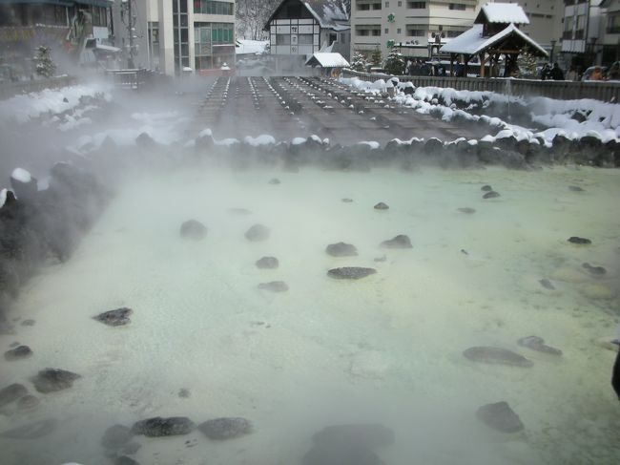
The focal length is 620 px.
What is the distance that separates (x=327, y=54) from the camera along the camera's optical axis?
40656mm

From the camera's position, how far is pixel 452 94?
2080cm

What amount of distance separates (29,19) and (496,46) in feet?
54.6

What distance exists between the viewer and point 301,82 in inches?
1294

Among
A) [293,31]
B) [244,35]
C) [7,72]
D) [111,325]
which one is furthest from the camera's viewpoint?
[244,35]

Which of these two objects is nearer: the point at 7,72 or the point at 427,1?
the point at 7,72

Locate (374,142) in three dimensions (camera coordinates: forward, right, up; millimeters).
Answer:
(10602, 1105, 1539)

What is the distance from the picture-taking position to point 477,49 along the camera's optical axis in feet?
68.9

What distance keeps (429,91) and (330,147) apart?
509 inches

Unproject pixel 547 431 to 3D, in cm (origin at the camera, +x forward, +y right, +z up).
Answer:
(331, 128, -106)

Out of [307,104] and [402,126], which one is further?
[307,104]

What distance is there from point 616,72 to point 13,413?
21462mm

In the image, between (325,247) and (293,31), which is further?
(293,31)

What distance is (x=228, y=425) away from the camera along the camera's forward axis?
334 centimetres

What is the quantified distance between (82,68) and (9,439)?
26.0 meters

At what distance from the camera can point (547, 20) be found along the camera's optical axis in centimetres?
4347

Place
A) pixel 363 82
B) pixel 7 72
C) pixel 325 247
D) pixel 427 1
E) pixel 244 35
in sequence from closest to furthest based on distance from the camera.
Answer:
pixel 325 247
pixel 7 72
pixel 363 82
pixel 427 1
pixel 244 35

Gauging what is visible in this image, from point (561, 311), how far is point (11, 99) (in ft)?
41.0

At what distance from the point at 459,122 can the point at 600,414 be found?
1179cm

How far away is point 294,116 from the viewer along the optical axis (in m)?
15.9

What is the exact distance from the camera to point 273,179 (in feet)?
30.5

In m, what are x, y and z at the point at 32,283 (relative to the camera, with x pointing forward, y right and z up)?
(5.40, -2.42, -0.44)

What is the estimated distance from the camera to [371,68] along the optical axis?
35312 millimetres
